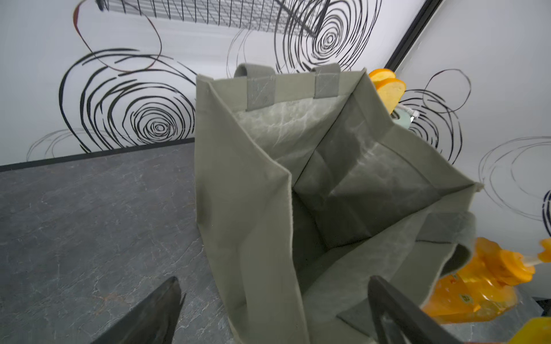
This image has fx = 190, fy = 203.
In the end effector's own frame, reaching the small orange bottle at (473, 294) takes a move of 10 in right, 6 in down and 4 in forward.
